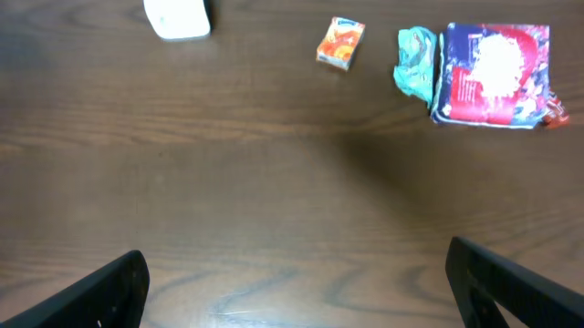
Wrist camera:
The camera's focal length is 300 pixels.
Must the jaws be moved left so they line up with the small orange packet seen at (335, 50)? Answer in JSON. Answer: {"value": false}
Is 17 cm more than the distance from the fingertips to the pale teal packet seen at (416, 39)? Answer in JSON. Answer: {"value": false}
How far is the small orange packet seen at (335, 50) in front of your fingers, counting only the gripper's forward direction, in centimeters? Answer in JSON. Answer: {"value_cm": 39.1}
